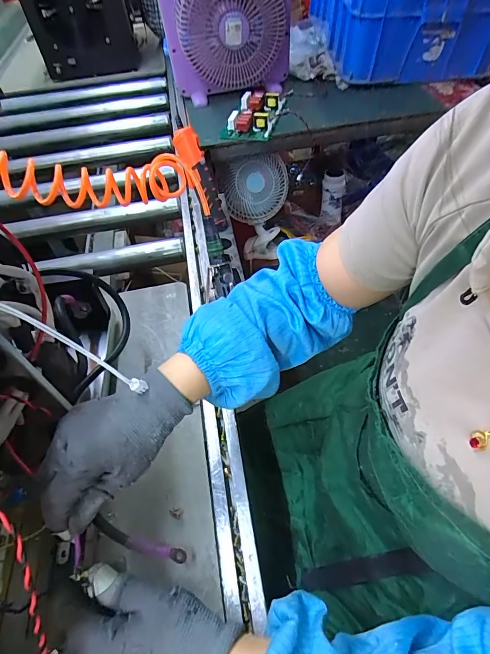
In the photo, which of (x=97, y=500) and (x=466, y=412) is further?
(x=97, y=500)

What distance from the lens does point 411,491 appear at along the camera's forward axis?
0.257m

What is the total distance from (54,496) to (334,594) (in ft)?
1.176

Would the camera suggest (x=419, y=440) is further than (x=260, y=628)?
No

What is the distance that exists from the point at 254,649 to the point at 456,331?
262 mm

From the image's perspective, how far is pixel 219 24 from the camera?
84.3 centimetres

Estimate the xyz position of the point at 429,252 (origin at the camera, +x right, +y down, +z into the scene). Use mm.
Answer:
(125, -51, 246)

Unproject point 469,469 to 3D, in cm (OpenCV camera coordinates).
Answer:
(13.6, 8.7, 21.5)

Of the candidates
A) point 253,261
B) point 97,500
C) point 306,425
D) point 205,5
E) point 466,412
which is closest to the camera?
point 466,412

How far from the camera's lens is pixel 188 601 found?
27.3 cm

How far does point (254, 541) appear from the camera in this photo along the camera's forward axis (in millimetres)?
387

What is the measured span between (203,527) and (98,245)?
858 millimetres

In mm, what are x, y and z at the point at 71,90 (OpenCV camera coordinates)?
(-537, -731, 1170)

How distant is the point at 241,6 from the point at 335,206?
0.581 metres

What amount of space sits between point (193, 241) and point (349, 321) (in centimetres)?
42.4

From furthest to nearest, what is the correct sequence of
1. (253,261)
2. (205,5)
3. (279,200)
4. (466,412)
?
1. (253,261)
2. (279,200)
3. (205,5)
4. (466,412)

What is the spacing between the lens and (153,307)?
60.5 centimetres

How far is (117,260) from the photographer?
2.363 feet

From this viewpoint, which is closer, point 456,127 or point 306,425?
point 456,127

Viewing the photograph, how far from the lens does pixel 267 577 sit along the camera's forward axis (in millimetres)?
494

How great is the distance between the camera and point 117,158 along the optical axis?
3.232ft

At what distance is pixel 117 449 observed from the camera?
0.912 feet

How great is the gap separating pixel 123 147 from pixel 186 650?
3.372ft
